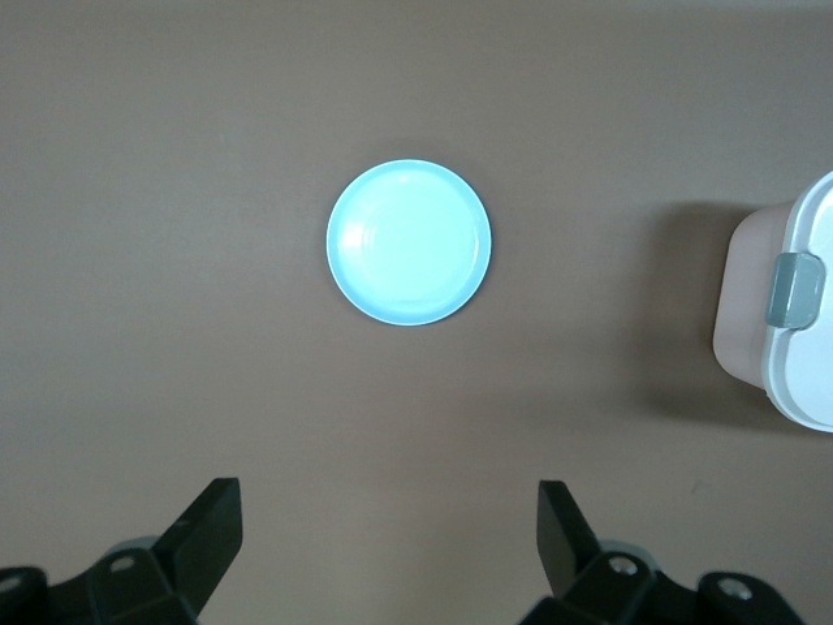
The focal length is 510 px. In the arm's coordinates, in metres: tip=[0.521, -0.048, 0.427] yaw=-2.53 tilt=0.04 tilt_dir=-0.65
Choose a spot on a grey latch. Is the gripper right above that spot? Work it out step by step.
Grey latch: pixel (795, 291)
Spot straight below the gripper: (417, 352)
Offset right in the picture ≈ 0.329 m
Offset up in the picture ≈ 0.067 m
Picture right, in the arm's axes = (cos(yaw), sin(yaw)) = (cos(-2.53), sin(-2.53)) = (-0.819, -0.574)
Picture up, in the arm's axes = (-sin(yaw), cos(yaw)) = (0.574, -0.819)
Move = offset right × picture right + offset up × picture up = 0.329 × (-0.819, -0.574) + 0.067 × (0.574, -0.819) = (-0.231, -0.244) m
New position = tip + move = (0.521, -0.048) + (-0.231, -0.244) = (0.290, -0.292) m
Distance to move = √((-0.231)² + (-0.244)²) = 0.336 m
Lined up (within 0.02 m)? 0.336 ≥ 0.02, so no
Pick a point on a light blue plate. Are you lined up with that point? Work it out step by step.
Light blue plate: pixel (409, 242)
Spot straight below the gripper: (417, 352)
Offset right in the picture ≈ -0.007 m
Offset up in the picture ≈ 0.128 m
Picture right, in the arm's axes = (cos(yaw), sin(yaw)) = (cos(-2.53), sin(-2.53)) = (-0.819, -0.574)
Picture up, in the arm's axes = (-sin(yaw), cos(yaw)) = (0.574, -0.819)
Move = offset right × picture right + offset up × picture up = -0.007 × (-0.819, -0.574) + 0.128 × (0.574, -0.819) = (0.079, -0.101) m
New position = tip + move = (0.521, -0.048) + (0.079, -0.101) = (0.600, -0.149) m
Distance to move = √(0.079² + (-0.101)²) = 0.128 m
Lined up (within 0.02 m)? 0.128 ≥ 0.02, so no
